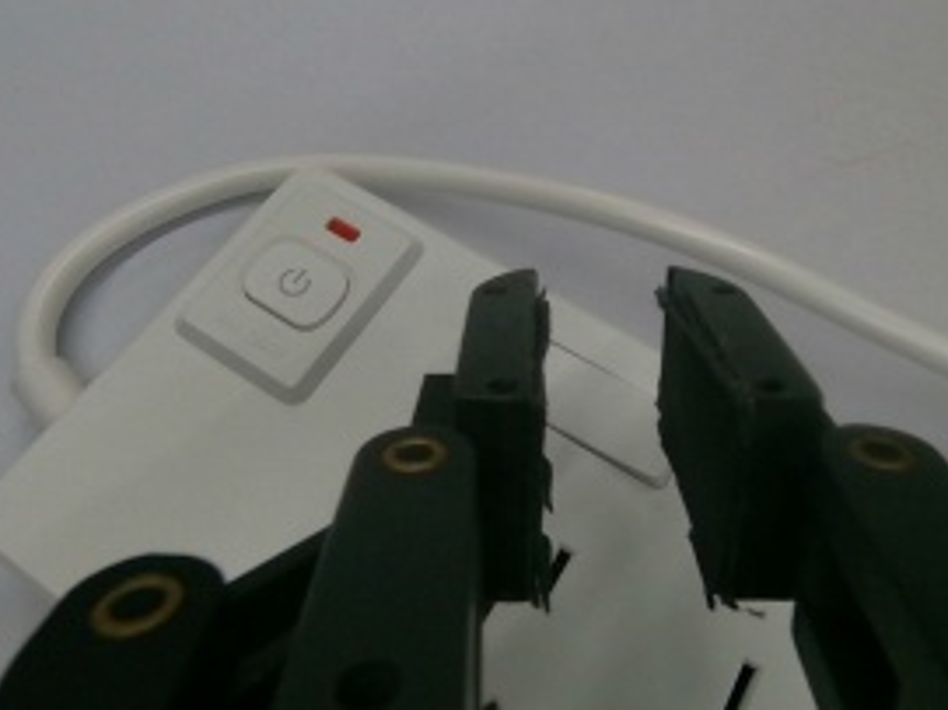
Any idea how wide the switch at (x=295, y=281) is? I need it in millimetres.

roughly 13 millimetres

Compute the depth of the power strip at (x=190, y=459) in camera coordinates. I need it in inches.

roughly 4.9 inches

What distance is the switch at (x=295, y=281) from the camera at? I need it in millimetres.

roughly 137 millimetres

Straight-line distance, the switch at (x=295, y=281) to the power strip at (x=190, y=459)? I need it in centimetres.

roughly 3.5 centimetres

